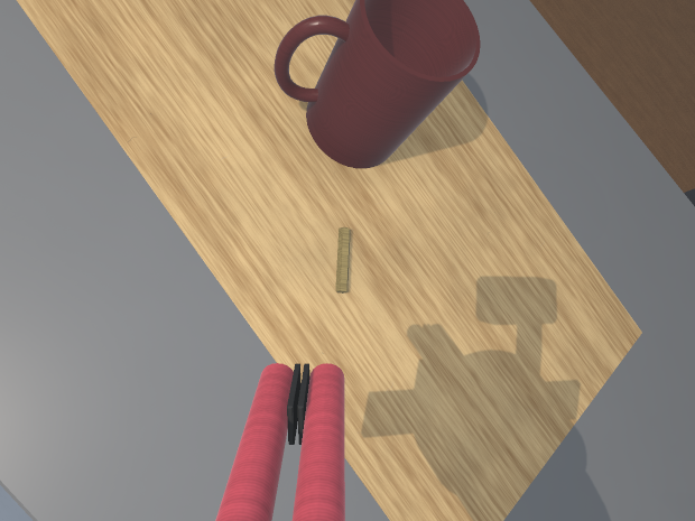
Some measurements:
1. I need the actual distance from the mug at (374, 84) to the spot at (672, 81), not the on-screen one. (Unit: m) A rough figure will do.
roughly 2.70 m
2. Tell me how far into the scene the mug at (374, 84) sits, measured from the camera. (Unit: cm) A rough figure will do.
roughly 26 cm
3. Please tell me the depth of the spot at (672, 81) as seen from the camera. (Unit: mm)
roughly 2234 mm
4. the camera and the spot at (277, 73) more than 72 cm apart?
no
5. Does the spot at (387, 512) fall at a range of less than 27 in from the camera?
yes
